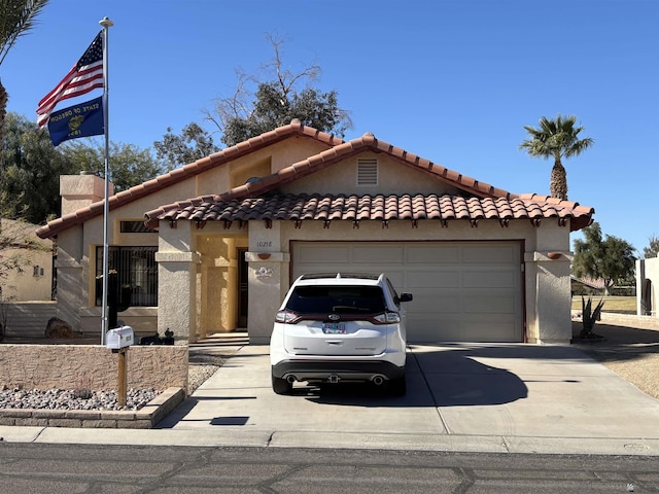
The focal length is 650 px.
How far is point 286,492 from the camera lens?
5.52 metres

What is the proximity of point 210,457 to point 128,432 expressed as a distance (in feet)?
4.57

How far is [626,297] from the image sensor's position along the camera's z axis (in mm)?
48969

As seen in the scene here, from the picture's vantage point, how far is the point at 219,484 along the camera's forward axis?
18.8 ft

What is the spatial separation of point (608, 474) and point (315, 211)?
344 inches

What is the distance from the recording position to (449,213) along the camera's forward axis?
1346cm

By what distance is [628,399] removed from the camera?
9062 mm

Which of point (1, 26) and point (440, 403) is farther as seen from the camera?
point (1, 26)

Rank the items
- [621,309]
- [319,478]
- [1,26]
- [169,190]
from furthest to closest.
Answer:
[621,309], [169,190], [1,26], [319,478]

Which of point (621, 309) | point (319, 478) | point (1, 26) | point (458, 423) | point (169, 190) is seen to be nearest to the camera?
point (319, 478)

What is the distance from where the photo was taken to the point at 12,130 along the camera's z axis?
34.7m

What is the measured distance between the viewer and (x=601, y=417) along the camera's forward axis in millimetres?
8211

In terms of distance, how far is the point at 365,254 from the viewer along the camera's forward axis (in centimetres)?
1438

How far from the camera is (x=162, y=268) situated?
14203 mm

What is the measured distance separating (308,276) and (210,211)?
16.6 feet

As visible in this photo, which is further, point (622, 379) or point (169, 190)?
point (169, 190)

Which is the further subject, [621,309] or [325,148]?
[621,309]

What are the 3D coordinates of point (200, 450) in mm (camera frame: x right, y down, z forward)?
(-1369, 2154, 6914)

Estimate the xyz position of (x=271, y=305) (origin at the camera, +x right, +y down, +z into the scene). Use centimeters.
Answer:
(-124, 124, 1391)

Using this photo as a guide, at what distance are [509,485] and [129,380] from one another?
18.5 feet

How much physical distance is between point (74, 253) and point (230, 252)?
4.21 m

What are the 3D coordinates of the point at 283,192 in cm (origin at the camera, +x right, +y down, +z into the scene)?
(-109, -128, 1546)

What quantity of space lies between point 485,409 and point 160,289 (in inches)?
319
